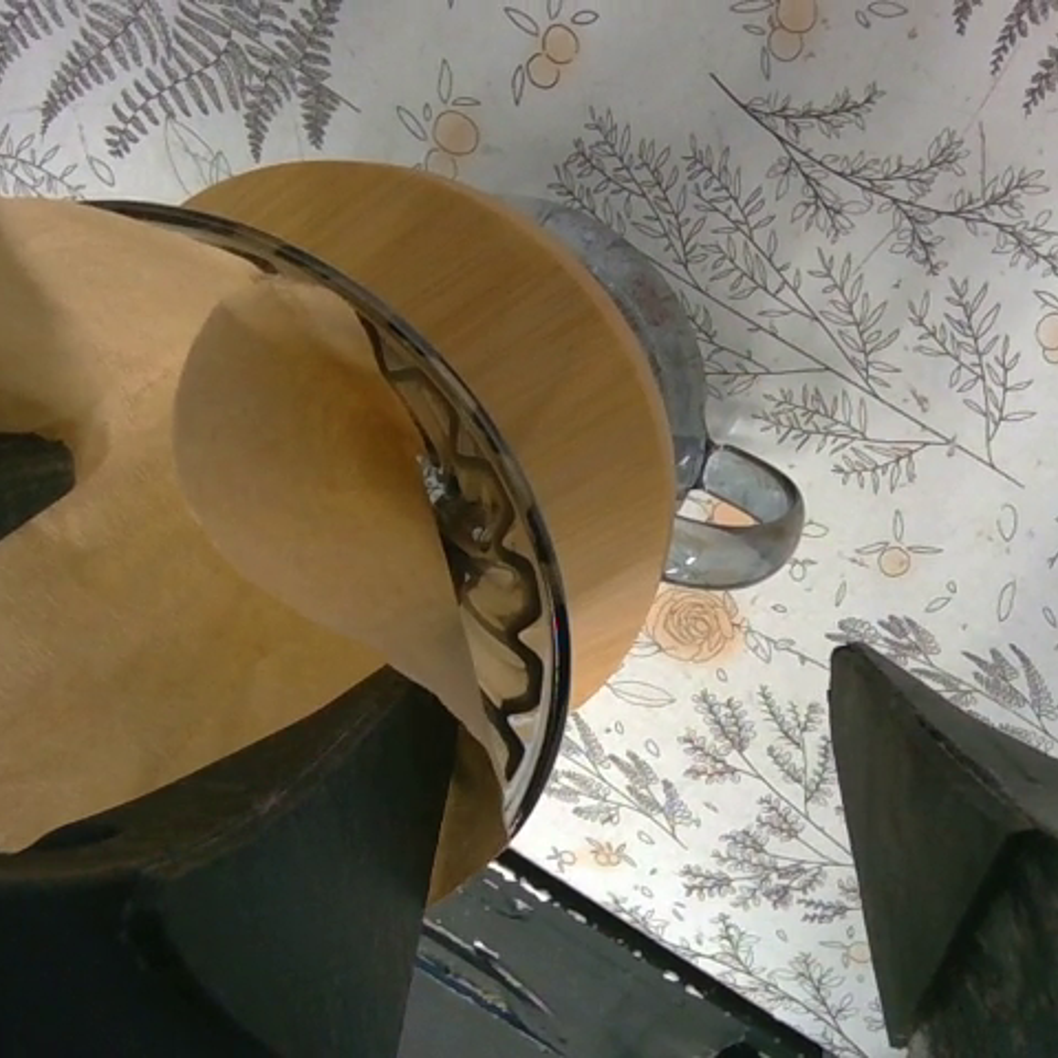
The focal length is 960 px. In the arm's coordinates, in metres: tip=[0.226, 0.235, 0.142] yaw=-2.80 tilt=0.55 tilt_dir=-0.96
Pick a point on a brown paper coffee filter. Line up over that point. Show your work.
Brown paper coffee filter: at (98, 662)
Going straight down, the gripper lands at: (671, 584)
Gap right in the picture: about -0.088 m
Gap up in the picture: about -0.003 m
Picture right, in the arm's axes = (cos(yaw), sin(yaw)) = (cos(-2.80), sin(-2.80)) = (-0.942, -0.335)
Picture up, in the arm's axes = (-sin(yaw), cos(yaw)) = (0.335, -0.942)
Move = gap right * picture right + gap up * picture up = -0.088 * (-0.942, -0.335) + (-0.003) * (0.335, -0.942) = (0.082, 0.032) m
Goal = tip + move = (0.226, 0.235) + (0.082, 0.032) = (0.308, 0.267) m
Distance to move = sqrt(0.082^2 + 0.032^2) = 0.088 m
Lined up already (within 0.02 m)? 0.088 >= 0.02, so no
